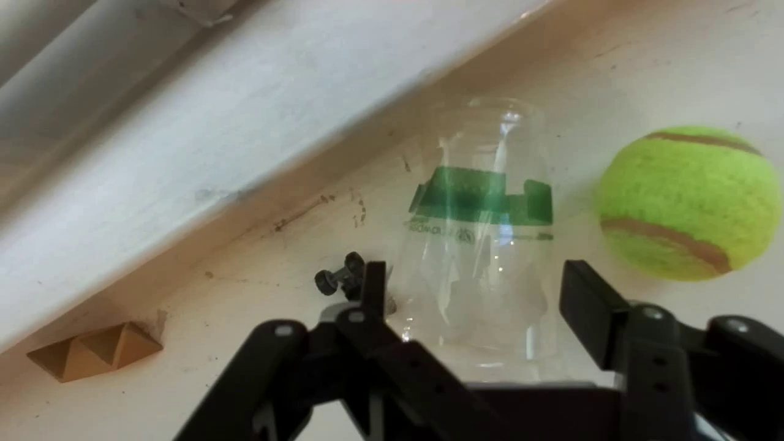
Using the camera axes x right, y down, z forward, what are the x, y, z coordinates of the tennis ball in inches?
4.0, -0.4, 6.1
